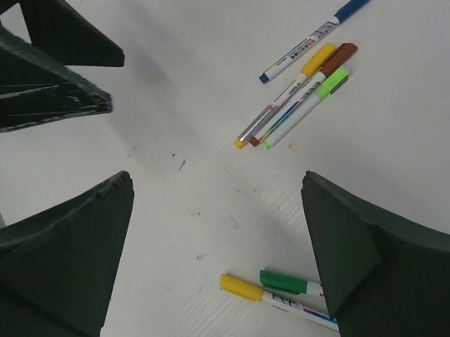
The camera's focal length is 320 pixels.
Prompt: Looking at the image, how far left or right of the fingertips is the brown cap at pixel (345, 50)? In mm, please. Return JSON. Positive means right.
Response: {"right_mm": 124}

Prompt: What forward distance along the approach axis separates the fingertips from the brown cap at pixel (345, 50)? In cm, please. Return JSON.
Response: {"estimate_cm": 18.8}

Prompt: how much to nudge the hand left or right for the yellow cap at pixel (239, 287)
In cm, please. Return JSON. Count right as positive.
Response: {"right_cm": 1.8}

